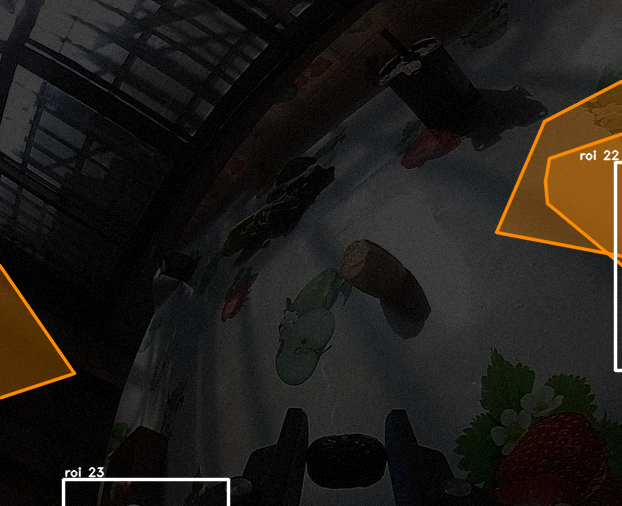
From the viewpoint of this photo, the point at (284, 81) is 1122 millimeters away.
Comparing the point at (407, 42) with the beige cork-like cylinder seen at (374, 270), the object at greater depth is the point at (407, 42).
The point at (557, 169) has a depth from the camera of 152 millimeters.
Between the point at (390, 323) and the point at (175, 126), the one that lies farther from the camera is the point at (175, 126).
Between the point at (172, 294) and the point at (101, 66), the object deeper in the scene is the point at (101, 66).
